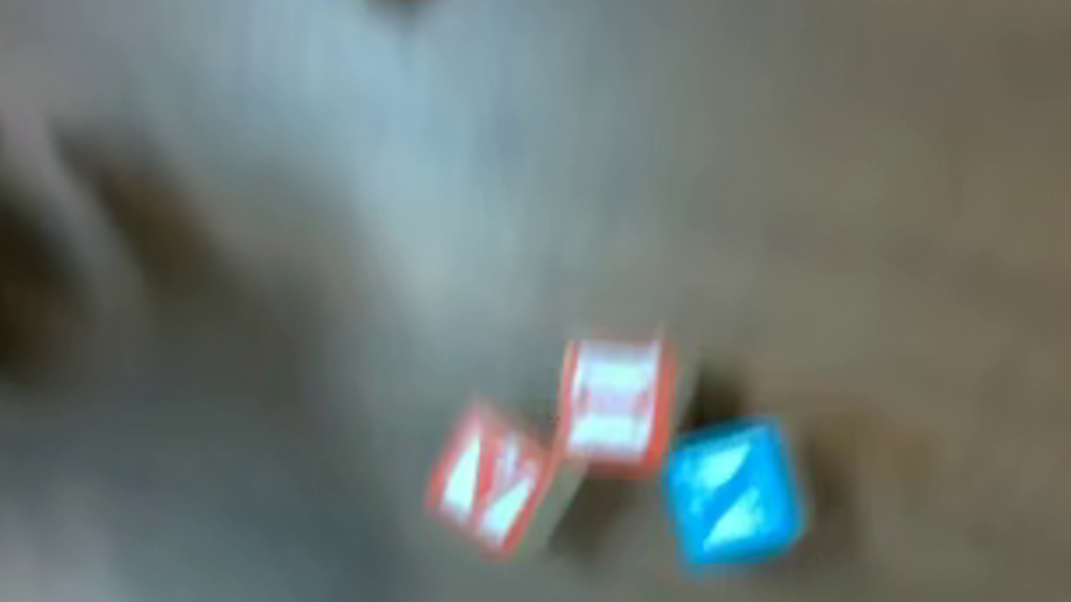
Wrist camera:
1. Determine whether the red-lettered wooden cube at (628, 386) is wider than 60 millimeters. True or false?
false
